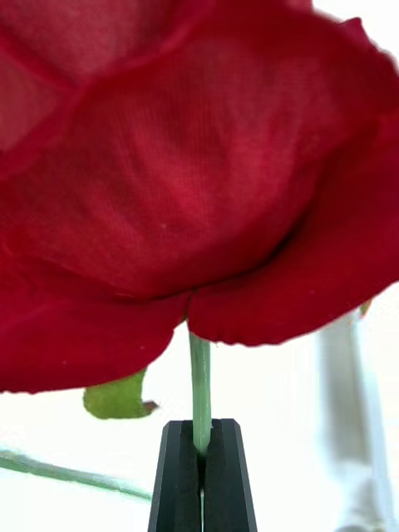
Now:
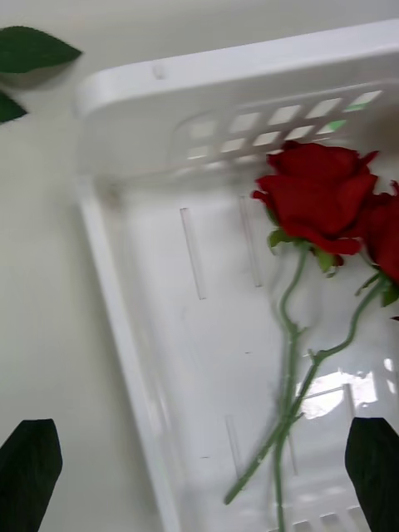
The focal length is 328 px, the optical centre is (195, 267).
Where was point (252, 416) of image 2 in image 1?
out of view
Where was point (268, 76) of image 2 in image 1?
out of view
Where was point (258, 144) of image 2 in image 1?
out of view
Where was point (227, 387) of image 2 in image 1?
out of view
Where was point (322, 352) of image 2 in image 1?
out of view
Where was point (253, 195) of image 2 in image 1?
out of view
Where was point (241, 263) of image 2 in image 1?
out of view
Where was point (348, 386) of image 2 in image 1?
out of view
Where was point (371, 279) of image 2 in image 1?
out of view
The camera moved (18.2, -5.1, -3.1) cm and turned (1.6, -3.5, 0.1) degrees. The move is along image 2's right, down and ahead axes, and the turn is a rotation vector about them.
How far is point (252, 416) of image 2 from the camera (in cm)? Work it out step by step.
Same point in image 1: out of view, so can't triangulate
Depth: about 27.8 cm
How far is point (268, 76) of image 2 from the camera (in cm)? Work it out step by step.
Same point in image 1: out of view, so can't triangulate
Depth: about 14.5 cm
